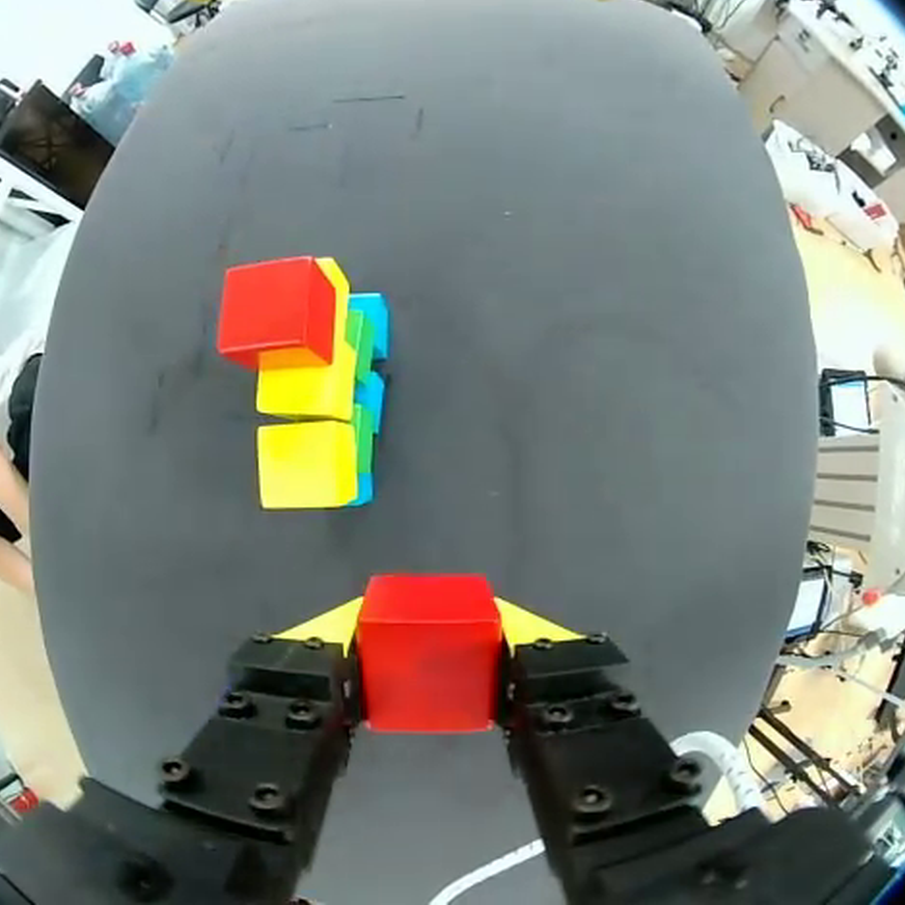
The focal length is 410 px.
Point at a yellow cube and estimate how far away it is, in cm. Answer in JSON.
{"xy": [307, 460], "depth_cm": 14.2}
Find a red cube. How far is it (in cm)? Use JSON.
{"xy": [429, 630], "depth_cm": 8.5}
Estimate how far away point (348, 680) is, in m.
0.078
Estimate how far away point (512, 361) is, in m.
0.225
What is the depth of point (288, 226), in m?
0.234
